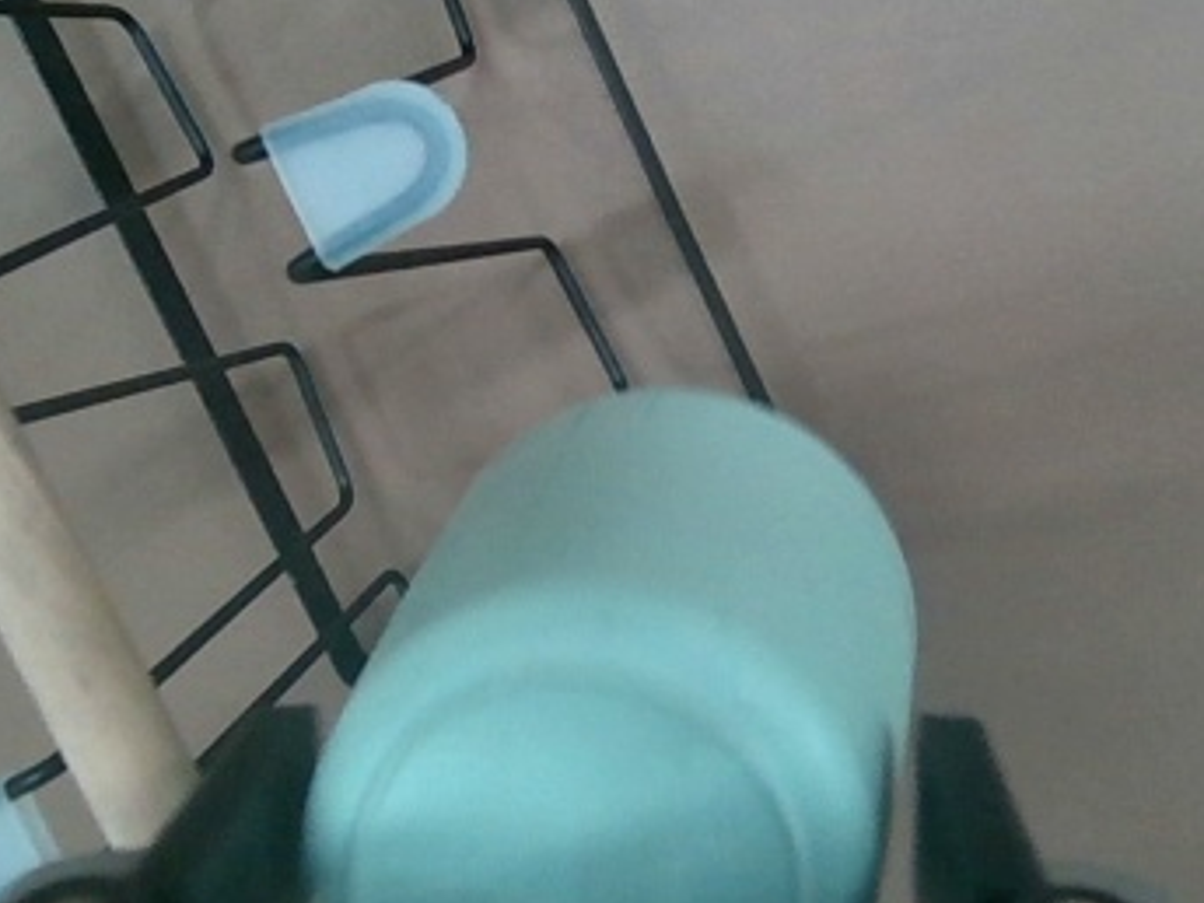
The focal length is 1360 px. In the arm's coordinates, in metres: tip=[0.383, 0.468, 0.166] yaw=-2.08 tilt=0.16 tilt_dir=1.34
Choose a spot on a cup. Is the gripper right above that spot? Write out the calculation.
Cup: pixel (621, 785)
Spot straight below the gripper: (626, 771)
Gap right in the picture ≈ 0.006 m
Gap up in the picture ≈ 0.015 m
Picture right, in the arm's axes = (cos(yaw), sin(yaw)) = (cos(-2.08), sin(-2.08)) = (-0.487, -0.873)
Picture up, in the arm's axes = (-sin(yaw), cos(yaw)) = (0.873, -0.487)
Move = gap right × picture right + gap up × picture up = 0.006 × (-0.487, -0.873) + 0.015 × (0.873, -0.487) = (0.010, -0.013) m
New position = tip + move = (0.383, 0.468) + (0.010, -0.013) = (0.393, 0.455) m
Distance to move = √(0.010² + (-0.013)²) = 0.016 m
Lined up (within 0.02 m)? 0.016 < 0.02, so yes
